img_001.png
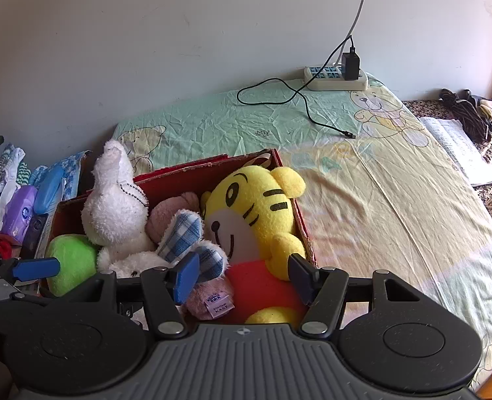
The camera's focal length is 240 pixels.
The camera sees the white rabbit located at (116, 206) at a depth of 20.9 cm.
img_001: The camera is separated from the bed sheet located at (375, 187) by 36.7 cm.
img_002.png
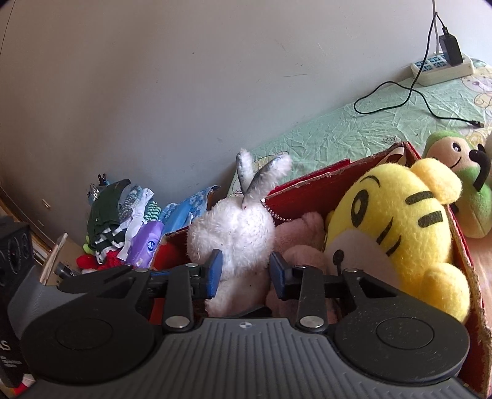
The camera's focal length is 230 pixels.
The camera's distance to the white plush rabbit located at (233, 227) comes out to 15.9 cm.
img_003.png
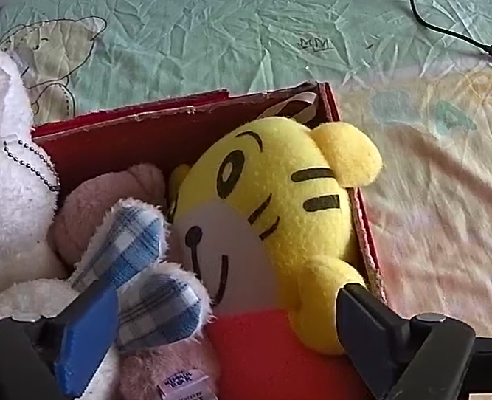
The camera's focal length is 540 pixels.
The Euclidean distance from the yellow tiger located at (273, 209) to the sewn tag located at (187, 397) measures 8.3 cm.
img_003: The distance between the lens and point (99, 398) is 20.8 cm.
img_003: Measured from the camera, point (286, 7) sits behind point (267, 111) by 25.6 cm.
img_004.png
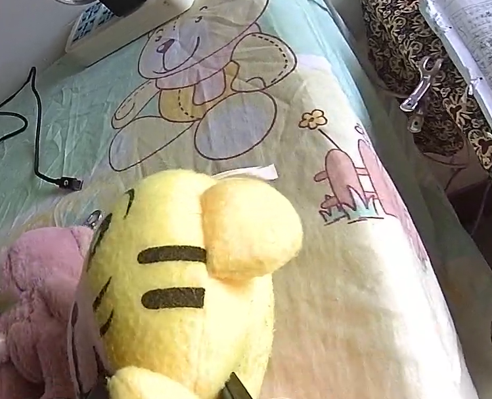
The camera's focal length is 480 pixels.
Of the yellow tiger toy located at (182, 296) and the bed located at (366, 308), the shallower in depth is the yellow tiger toy.
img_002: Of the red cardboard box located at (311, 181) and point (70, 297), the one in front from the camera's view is point (70, 297).
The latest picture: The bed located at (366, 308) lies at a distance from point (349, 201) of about 6.3 cm.
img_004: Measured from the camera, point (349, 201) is 25.9 cm away.
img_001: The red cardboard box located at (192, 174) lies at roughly 27.0 cm from the camera.
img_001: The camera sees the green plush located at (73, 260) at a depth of 20.0 cm.
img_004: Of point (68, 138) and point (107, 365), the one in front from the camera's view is point (107, 365).
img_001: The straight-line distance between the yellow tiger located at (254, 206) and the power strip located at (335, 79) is 51.1 cm.
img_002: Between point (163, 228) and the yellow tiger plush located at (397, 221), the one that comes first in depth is the yellow tiger plush located at (397, 221).
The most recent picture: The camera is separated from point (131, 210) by 13.8 cm.
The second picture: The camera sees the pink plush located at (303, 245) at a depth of 16.3 cm.
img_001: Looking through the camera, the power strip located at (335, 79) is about 53.8 cm away.
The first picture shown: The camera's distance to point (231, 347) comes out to 5.0 cm.
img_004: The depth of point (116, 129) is 41.9 cm.
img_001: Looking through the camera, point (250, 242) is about 20.2 cm away.
